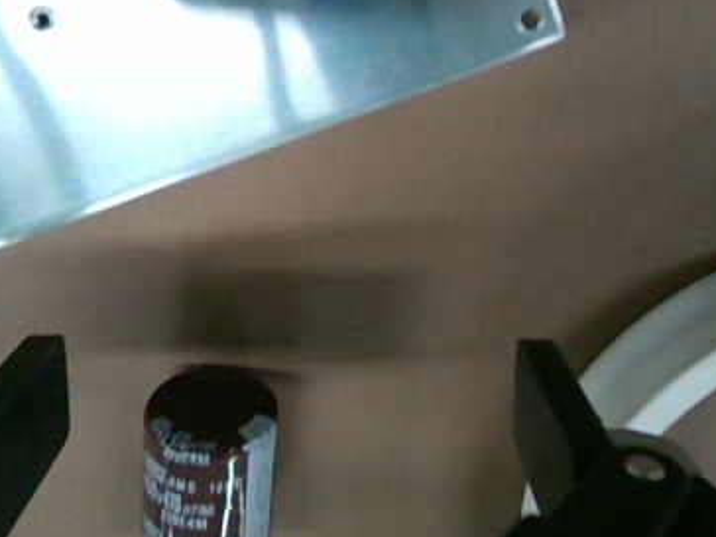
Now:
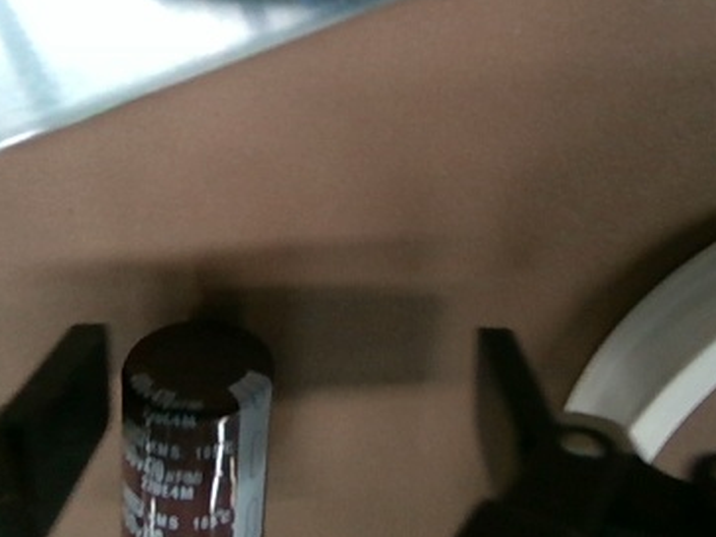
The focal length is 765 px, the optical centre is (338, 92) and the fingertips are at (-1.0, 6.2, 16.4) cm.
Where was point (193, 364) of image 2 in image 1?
[207, 409]
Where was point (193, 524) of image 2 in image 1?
out of view
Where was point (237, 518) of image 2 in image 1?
out of view
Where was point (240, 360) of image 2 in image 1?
[249, 405]
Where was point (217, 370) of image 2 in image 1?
[228, 414]
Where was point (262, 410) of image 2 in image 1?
[268, 448]
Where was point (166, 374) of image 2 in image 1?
[183, 418]
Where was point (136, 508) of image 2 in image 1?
out of view
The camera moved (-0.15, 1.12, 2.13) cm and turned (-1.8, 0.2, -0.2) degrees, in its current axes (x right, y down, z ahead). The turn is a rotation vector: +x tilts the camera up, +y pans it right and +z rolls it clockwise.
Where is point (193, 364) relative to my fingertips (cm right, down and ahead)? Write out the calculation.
In image 1: (207, 409)
Lens distortion: small
With the camera's turn undone = (207, 409) rotated by (1.8, -0.2, 0.2) degrees = (205, 381)
Shift in y = 381 - 364 = 17 px
Pixels from centre = 381 - 92 = 289 px
Depth = (focal length · move down - pixels from centre · move ahead) / shift = (765 · 1.12 - 289 · 2.13) / 17 = (856.8 - 615.57) / 17 = 241.23 / 17 = 14.2 cm
Right of the camera = (x - centre x) · depth / focal length = (193 - 338) · 14.2 / 765 = -2.7 cm
Down from the camera = (y - centre y) · depth / focal length = (364 - 92) · 14.2 / 765 = 5.0 cm
Offset = (right, down, depth) - fingertips = (-2.7, 5.0, 14.2) - (-1.0, 6.2, 16.4) = (-1.7, -1.2, -2.2) cm
Would closing now pinch that exact spot? maybe
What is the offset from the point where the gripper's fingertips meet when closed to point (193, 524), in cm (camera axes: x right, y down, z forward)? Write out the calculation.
In image 1: out of view, so can't triangulate
Estimated depth ≈ 14.5 cm
Right of the camera = (x - centre x) · depth / focal length = (193 - 338) · 14.5 / 765 = -2.7 cm
Down from the camera = (y - centre y) · depth / focal length = (524 - 92) · 14.5 / 765 = 8.2 cm
Offset = (right, down, depth) - fingertips = (-2.7, 8.2, 14.5) - (-1.0, 6.2, 16.4) = (-1.7, 2.0, -1.9) cm
Would closing now pinch that exact spot? no
